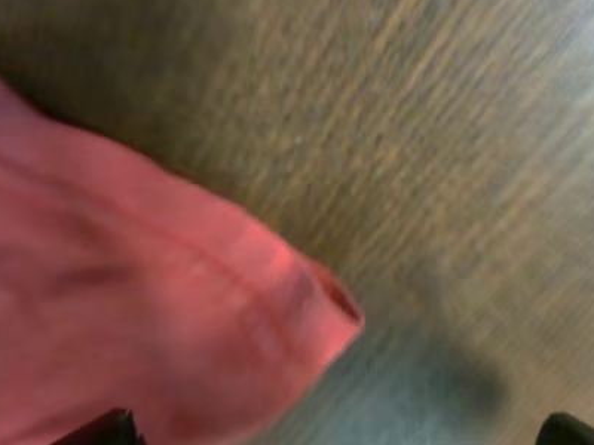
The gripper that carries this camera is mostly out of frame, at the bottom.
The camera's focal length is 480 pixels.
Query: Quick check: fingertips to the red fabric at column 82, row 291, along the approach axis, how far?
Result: Looking down the gripper's axis, the fingertips are behind the red fabric at column 82, row 291 by 2.2 cm.
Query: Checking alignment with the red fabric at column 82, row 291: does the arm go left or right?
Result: In the photo, the red fabric at column 82, row 291 is found to the left of the gripper.
